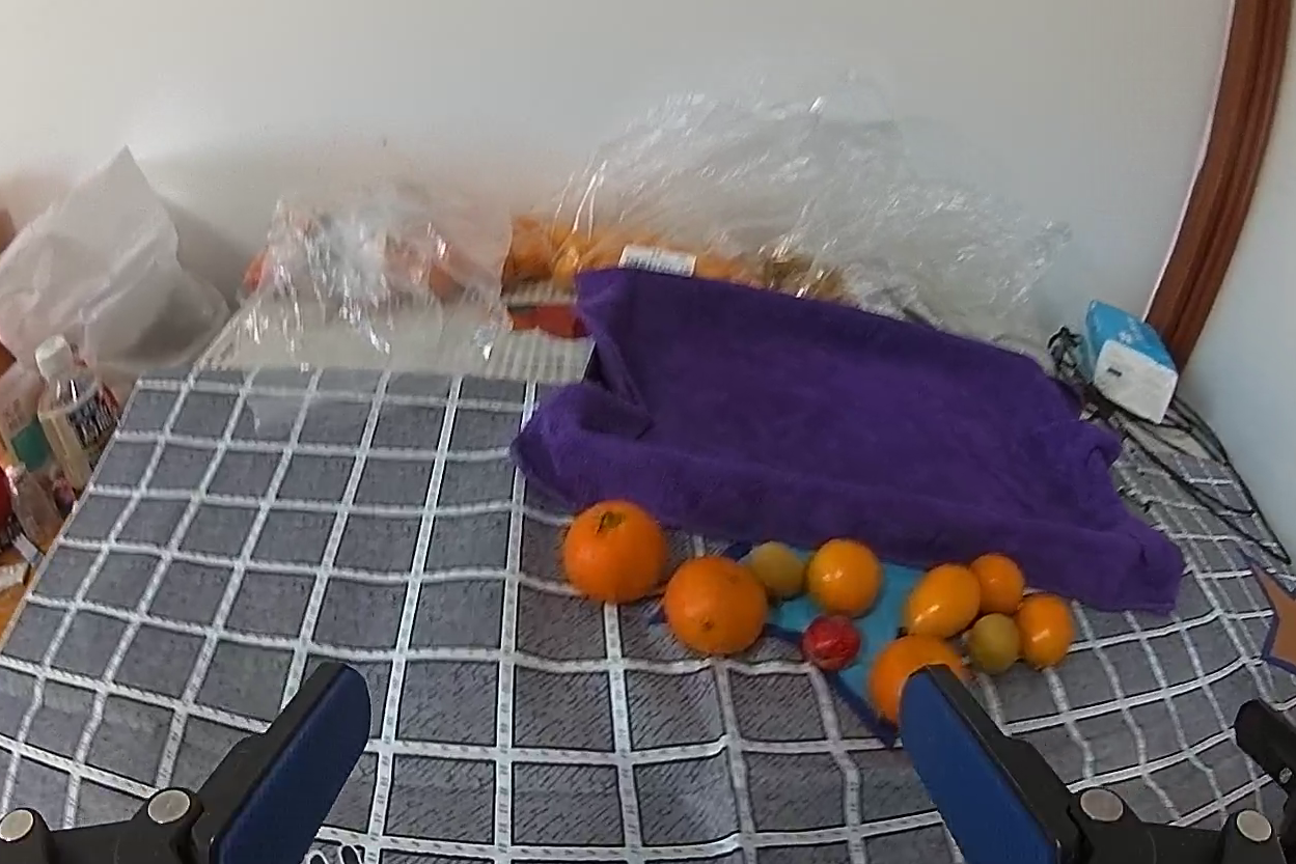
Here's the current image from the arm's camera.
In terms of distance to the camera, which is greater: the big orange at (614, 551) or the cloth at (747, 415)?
cloth

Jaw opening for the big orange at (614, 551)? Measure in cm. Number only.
4.2

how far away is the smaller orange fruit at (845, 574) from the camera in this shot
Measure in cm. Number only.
25.9

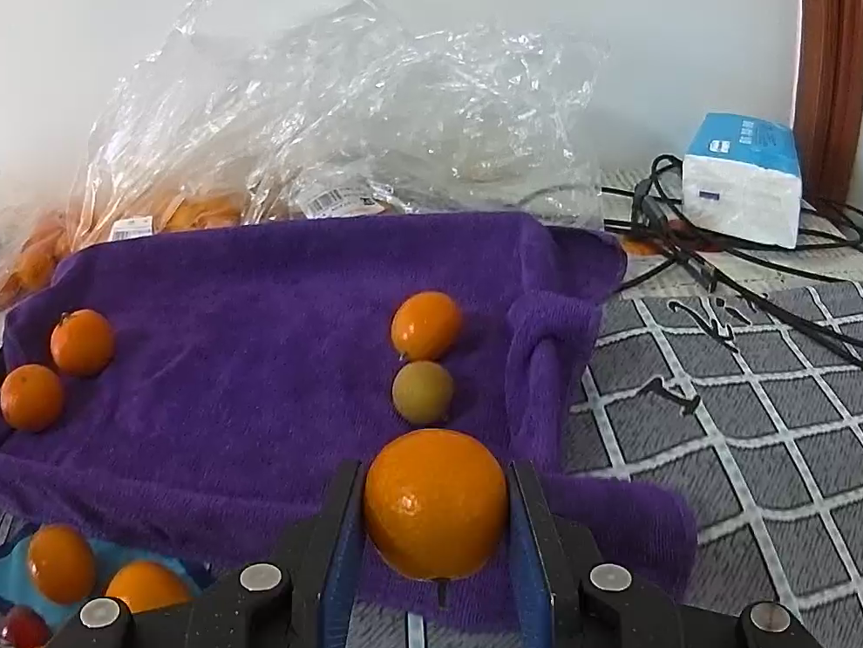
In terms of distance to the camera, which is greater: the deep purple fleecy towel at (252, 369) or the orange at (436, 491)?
deep purple fleecy towel

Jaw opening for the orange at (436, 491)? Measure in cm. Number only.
2.8

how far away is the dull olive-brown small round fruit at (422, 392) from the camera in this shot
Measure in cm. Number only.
21.9

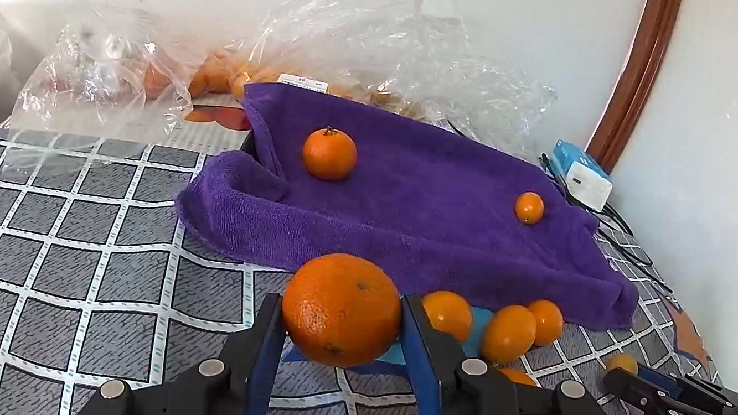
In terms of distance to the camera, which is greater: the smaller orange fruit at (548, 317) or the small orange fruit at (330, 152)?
small orange fruit

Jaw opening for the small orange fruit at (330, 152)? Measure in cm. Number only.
4.1

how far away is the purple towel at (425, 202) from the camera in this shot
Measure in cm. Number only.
28.3

